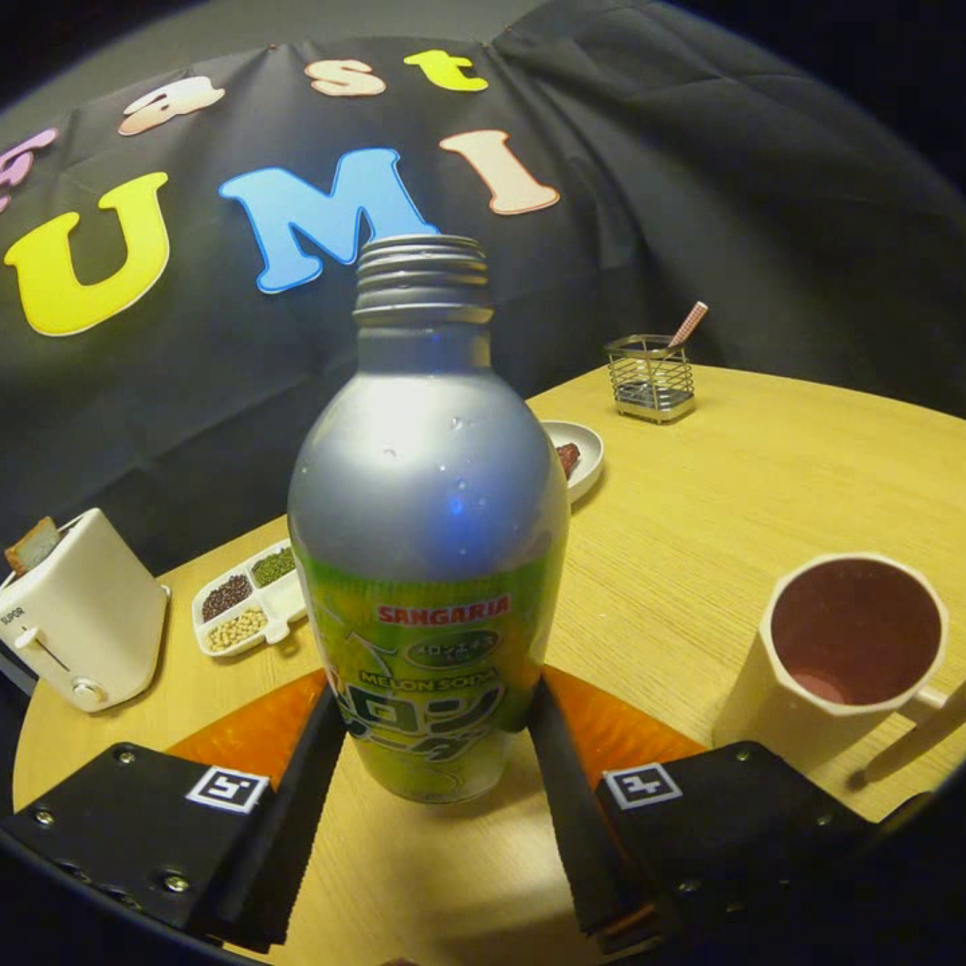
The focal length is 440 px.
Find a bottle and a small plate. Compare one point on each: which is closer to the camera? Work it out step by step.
Bottle: pixel (428, 487), depth ≈ 7.6 cm
Small plate: pixel (577, 434), depth ≈ 46.7 cm
Compare the depths: 7.6 < 46.7
Closer: bottle
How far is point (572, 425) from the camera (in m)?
0.475
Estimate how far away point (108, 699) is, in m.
0.282
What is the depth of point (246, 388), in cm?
61.5
